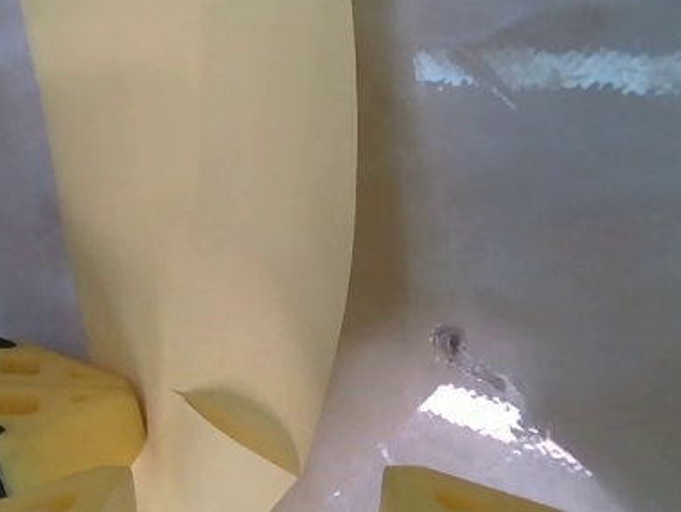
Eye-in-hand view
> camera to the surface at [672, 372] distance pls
About 3.6 in.
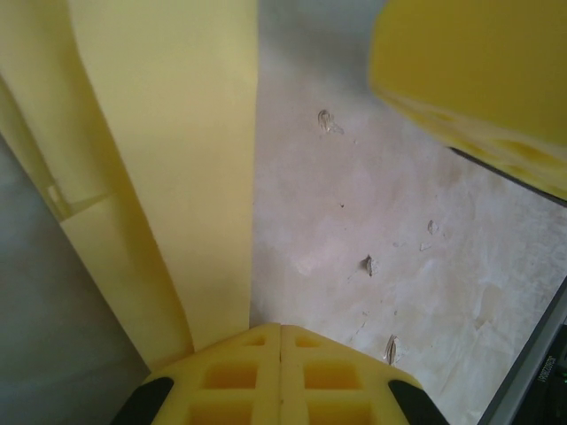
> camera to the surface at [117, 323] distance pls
About 2.7 in.
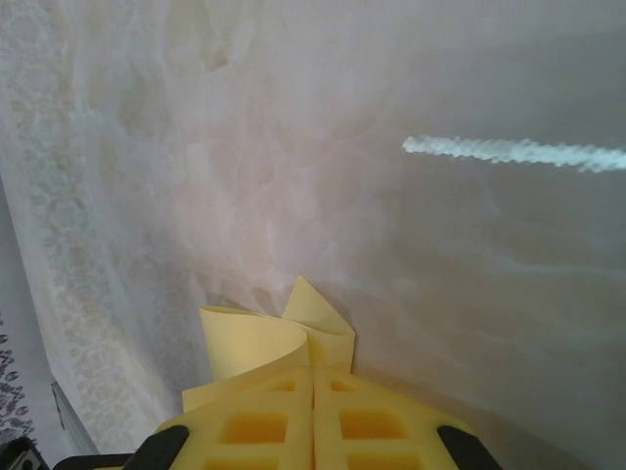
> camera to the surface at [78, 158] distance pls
About 8.4 in.
